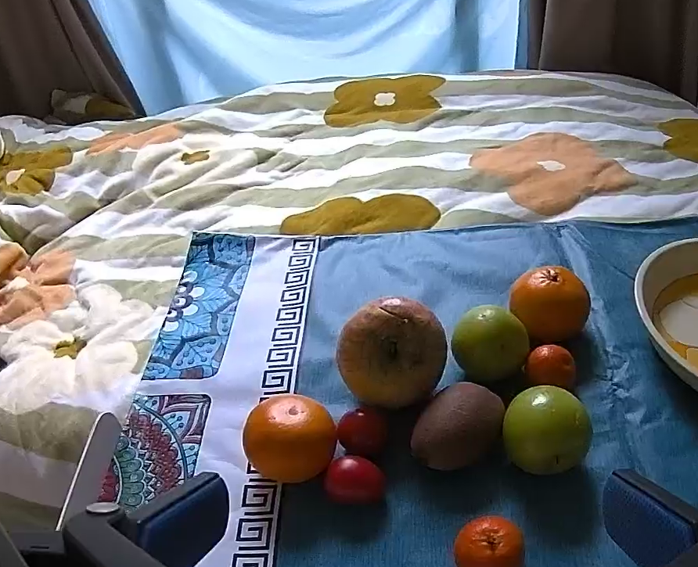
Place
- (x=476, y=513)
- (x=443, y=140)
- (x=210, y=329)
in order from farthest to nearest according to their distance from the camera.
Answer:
(x=443, y=140)
(x=210, y=329)
(x=476, y=513)

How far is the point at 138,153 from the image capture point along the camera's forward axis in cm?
121.9

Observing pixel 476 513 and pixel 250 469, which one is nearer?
pixel 476 513

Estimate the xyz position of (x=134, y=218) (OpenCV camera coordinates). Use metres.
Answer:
(-0.419, -0.132, 1.081)

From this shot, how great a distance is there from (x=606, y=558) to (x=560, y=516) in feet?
0.127

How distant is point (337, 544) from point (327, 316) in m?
0.206

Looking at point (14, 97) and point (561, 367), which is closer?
point (561, 367)

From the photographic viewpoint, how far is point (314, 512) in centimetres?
33.6

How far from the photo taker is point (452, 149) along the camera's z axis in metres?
1.098

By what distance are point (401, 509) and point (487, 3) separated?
163.8 cm

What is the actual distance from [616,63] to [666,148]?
0.599 metres

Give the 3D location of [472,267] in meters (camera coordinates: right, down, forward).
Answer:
(0.108, -0.015, 0.509)

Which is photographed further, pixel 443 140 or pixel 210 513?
pixel 443 140

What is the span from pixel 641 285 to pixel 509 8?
1.471m

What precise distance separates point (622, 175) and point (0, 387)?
1094 millimetres

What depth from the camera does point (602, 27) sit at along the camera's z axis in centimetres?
142.9

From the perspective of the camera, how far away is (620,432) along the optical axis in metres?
0.346

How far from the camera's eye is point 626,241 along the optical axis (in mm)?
517

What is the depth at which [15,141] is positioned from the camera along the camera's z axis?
133.7 cm

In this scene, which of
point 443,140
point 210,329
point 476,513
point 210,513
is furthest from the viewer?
point 443,140

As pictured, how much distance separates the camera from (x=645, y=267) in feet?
1.405

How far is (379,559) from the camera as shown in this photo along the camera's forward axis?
306 mm

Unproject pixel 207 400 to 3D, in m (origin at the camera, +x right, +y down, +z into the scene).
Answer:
(-0.107, 0.085, 0.421)
